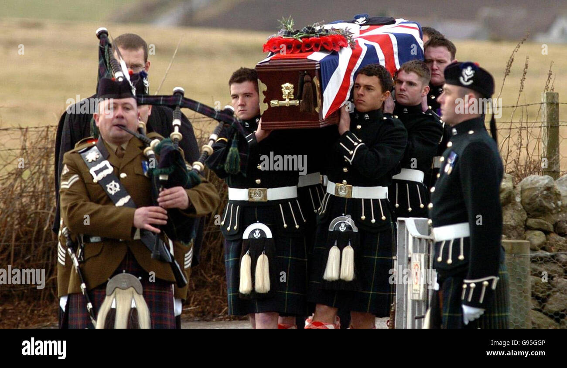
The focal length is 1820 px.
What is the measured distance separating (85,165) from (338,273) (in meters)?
2.47

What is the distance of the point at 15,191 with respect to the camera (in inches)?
582

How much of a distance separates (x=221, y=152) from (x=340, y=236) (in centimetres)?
88

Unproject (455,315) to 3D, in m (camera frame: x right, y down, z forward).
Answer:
(0.81, 0.62, 8.57)

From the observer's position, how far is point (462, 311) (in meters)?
8.47

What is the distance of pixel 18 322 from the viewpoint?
14406 mm

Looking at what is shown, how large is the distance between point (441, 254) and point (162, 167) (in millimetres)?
1399

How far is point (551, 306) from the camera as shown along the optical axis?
1328cm

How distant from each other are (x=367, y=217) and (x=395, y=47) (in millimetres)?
1422

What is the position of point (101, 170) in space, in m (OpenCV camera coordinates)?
(-0.89, -0.07, 8.87)

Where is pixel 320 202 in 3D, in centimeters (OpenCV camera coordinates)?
(24, 12, 1176)

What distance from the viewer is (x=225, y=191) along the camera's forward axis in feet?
50.3

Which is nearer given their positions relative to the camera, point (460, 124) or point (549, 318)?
point (460, 124)

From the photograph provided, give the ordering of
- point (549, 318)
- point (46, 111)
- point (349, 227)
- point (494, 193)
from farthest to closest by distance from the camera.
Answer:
1. point (46, 111)
2. point (549, 318)
3. point (349, 227)
4. point (494, 193)

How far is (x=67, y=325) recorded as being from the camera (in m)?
9.20

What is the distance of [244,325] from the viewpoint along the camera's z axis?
569 inches

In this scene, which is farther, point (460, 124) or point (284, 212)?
point (284, 212)

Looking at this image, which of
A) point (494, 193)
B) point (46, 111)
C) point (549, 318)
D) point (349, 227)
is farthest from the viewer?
point (46, 111)

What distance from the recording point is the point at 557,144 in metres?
15.8

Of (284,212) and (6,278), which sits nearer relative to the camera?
(284,212)

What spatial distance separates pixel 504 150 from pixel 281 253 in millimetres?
5706

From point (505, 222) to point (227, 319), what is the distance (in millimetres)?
2630

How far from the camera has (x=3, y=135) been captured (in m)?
15.6
